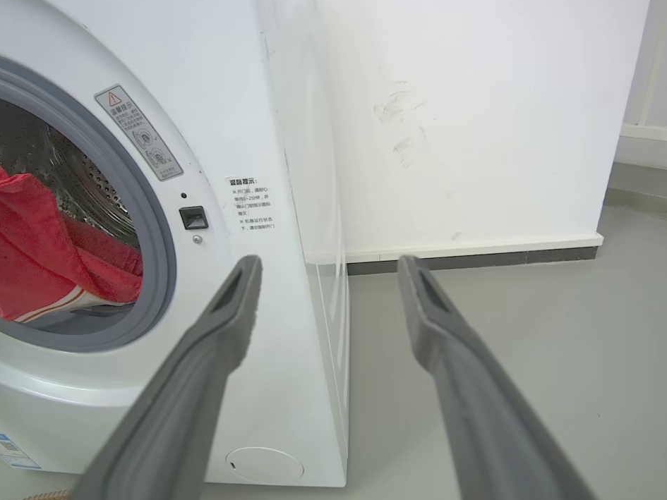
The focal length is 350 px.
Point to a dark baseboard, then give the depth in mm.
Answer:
(486, 261), 1002 mm

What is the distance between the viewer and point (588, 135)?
0.822 meters

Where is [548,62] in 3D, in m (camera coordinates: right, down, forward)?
(0.473, -0.413, 0.751)

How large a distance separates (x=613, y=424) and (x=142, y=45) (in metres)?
0.830

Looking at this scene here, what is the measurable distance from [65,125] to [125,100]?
0.060 m

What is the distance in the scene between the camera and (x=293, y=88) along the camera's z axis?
0.320 m

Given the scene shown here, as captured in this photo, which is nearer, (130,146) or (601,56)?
(130,146)

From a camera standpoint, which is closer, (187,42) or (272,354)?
(187,42)

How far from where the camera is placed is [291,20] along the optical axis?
34.0 cm

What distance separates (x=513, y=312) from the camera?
2.781 ft

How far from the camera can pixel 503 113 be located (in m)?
0.810

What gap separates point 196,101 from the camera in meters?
0.247

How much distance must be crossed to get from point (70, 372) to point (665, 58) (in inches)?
69.00

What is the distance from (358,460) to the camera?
588mm

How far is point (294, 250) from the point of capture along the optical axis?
1.019 feet

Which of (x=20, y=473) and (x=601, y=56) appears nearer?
(x=20, y=473)

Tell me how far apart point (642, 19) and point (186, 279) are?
1.007 m

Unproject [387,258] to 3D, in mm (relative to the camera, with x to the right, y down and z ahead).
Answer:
(158, 23, 1023)
